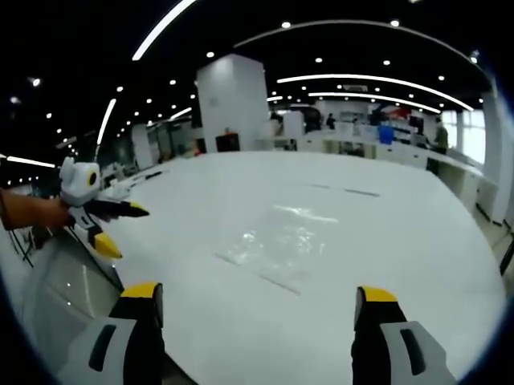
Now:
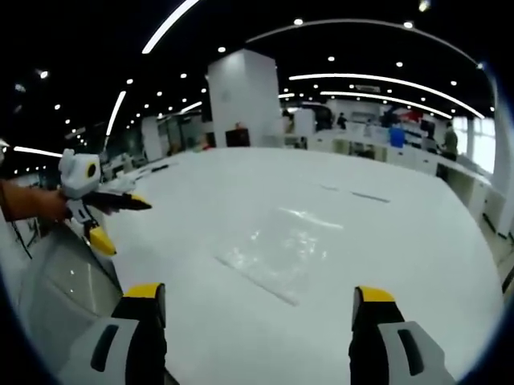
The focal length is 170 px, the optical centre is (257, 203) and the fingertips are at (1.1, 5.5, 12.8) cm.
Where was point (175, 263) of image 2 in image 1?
[175, 263]
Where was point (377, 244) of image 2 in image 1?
[371, 236]
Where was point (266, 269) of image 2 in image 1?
[267, 263]
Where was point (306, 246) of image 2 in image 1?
[303, 241]
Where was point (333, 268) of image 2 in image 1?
[331, 260]
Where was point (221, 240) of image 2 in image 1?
[219, 239]
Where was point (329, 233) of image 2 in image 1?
[325, 228]
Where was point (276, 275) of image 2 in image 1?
[277, 267]
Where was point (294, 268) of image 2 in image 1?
[294, 261]
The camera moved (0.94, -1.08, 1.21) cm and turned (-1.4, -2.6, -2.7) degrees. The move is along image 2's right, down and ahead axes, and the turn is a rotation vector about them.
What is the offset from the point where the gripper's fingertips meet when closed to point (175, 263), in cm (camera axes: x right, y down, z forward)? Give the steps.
In image 1: (175, 263)
Lens distortion: too large to triangulate
Depth ~ 26.7 cm
Right of the camera ~ -14.8 cm
Down from the camera ~ 10.7 cm
From the fingertips = (right, down, depth) - fingertips = (-14.8, 10.7, 26.7) - (1.1, 5.5, 12.8) = (-15.9, 5.2, 13.9) cm
If I closed now, would that point be between the fingertips? no
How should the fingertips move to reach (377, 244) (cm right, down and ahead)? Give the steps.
In image 1: (371, 236)
Lens distortion: too large to triangulate
Depth ~ 25.9 cm
Right of the camera ~ 22.7 cm
Down from the camera ~ 7.7 cm
From the fingertips = (right, down, depth) - fingertips = (22.7, 7.7, 25.9) - (1.1, 5.5, 12.8) = (21.6, 2.2, 13.1) cm
If I closed now, would that point be between the fingertips? no
